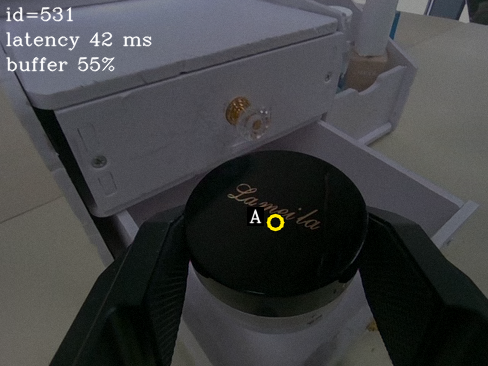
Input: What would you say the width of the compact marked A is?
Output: about 4.6 cm
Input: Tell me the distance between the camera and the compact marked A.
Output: about 8.1 cm
